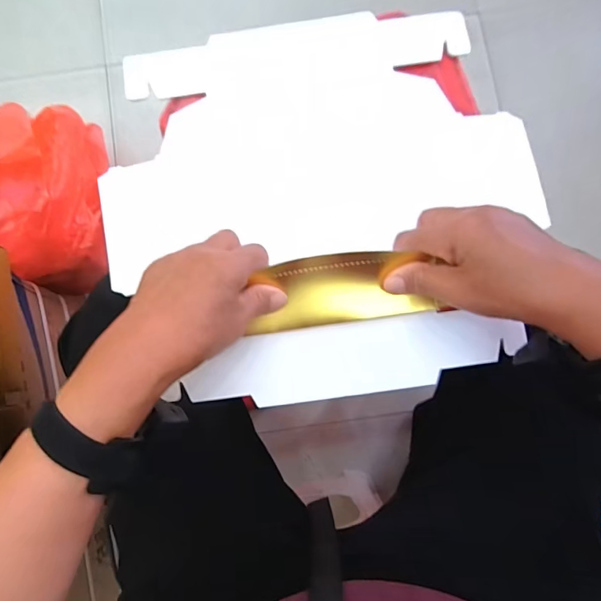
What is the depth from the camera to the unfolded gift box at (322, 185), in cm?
37.3
